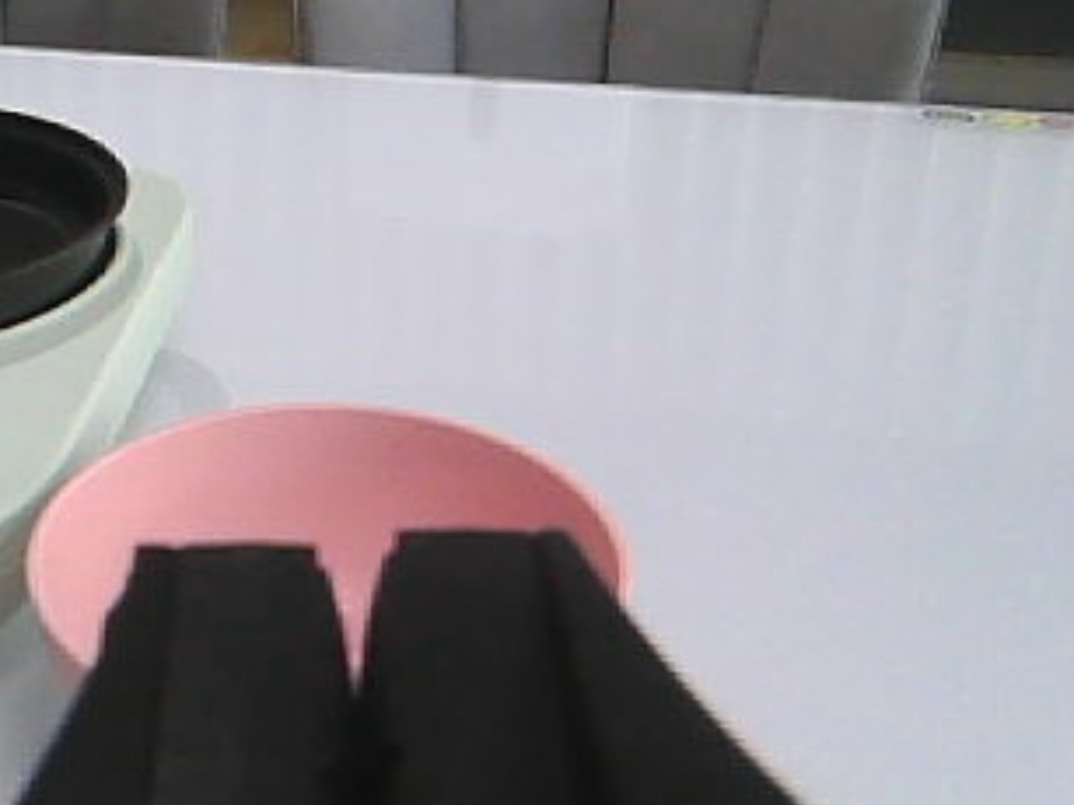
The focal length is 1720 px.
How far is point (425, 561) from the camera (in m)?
0.11
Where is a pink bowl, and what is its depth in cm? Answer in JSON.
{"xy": [337, 477], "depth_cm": 42.5}
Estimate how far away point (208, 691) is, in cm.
9.4
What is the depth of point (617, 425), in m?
0.56
